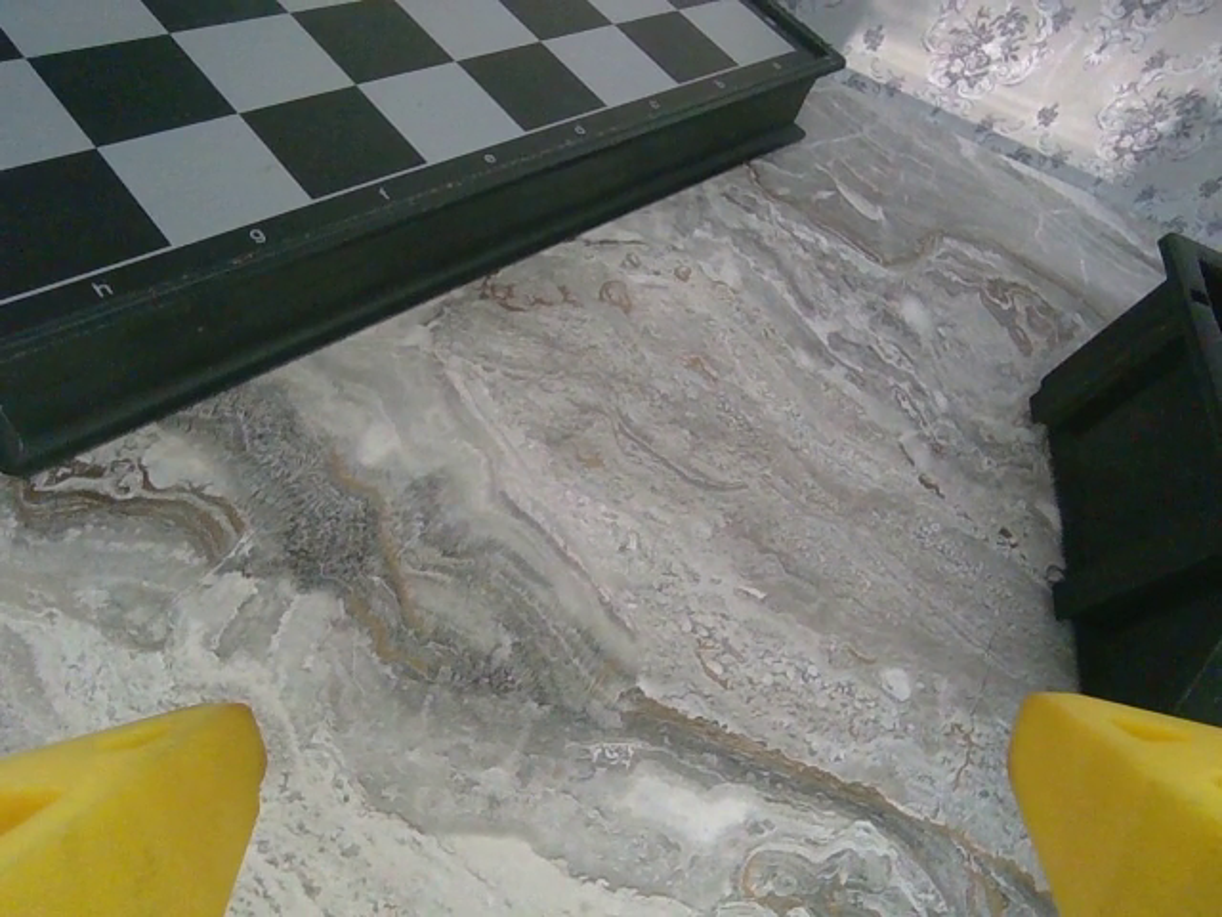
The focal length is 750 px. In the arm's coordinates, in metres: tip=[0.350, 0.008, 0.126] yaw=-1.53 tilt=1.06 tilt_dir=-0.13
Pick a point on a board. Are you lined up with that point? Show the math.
Board: at (201, 148)
Going straight down, the gripper lands at: (492, 845)
Error right in the image ≈ -0.109 m
Error up in the image ≈ 0.169 m
Image right, in the arm's axes = (cos(yaw), sin(yaw)) = (cos(-1.53), sin(-1.53)) = (0.041, -0.999)
Image up, in the arm's axes = (-sin(yaw), cos(yaw)) = (0.999, 0.041)
Move = error right × image right + error up × image up = -0.109 × (0.041, -0.999) + 0.169 × (0.999, 0.041) = (0.164, 0.116) m
Target = tip + move = (0.350, 0.008) + (0.164, 0.116) = (0.514, 0.124) m
Distance to move = √(0.164² + 0.116²) = 0.201 m
Lined up (within 0.02 m)? 0.201 ≥ 0.02, so no
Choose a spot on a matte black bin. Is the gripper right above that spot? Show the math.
Matte black bin: at (1131, 409)
Going straight down, the gripper lands at: (492, 845)
Error right in the image ≈ 0.213 m
Error up in the image ≈ 0.146 m
Image right, in the arm's axes = (cos(yaw), sin(yaw)) = (cos(-1.53), sin(-1.53)) = (0.041, -0.999)
Image up, in the arm's axes = (-sin(yaw), cos(yaw)) = (0.999, 0.041)
Move = error right × image right + error up × image up = 0.213 × (0.041, -0.999) + 0.146 × (0.999, 0.041) = (0.155, -0.207) m
Target = tip + move = (0.350, 0.008) + (0.155, -0.207) = (0.505, -0.199) m
Distance to move = √(0.155² + (-0.207)²) = 0.259 m
Lined up (within 0.02 m)? 0.259 ≥ 0.02, so no
